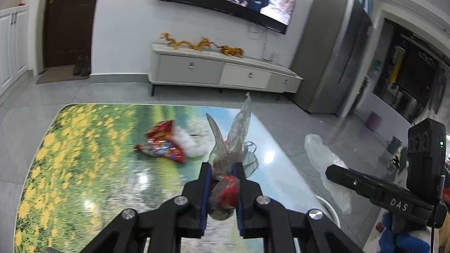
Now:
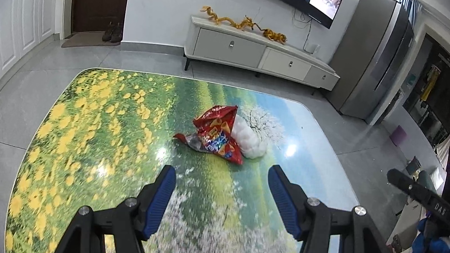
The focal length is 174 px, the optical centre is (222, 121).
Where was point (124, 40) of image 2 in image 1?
[92, 73]
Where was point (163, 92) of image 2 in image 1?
[126, 117]
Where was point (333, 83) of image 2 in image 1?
[297, 85]
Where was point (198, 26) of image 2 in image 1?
[158, 52]
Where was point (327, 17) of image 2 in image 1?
[282, 24]
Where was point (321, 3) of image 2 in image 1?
[272, 13]
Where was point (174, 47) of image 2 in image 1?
[140, 75]
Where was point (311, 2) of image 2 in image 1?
[263, 13]
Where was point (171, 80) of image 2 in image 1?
[132, 108]
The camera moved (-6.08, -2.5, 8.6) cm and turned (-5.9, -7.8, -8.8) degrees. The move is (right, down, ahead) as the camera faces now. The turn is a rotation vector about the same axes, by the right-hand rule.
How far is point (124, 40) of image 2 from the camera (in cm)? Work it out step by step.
In image 1: (92, 73)
Lens distortion: too large to triangulate
Estimated depth ~ 128.5 cm
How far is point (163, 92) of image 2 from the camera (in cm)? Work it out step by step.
In image 1: (126, 117)
Lens distortion: too large to triangulate
Estimated depth ~ 30.6 cm
